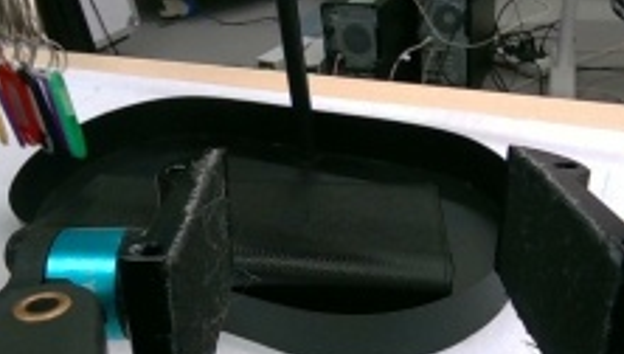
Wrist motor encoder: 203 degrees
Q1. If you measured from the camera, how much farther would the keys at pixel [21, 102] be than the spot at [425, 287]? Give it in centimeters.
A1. Approximately 7 centimetres.

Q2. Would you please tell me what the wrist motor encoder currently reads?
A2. The wrist motor encoder reads 203 degrees.

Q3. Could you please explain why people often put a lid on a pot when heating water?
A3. A lid keeps the heat in, so the water boils sooner.

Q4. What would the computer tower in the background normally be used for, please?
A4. Running computer programs

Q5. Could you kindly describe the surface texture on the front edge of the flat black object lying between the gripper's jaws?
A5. Fine, closely spaced ridges

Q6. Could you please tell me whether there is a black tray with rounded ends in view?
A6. Yes, there is.

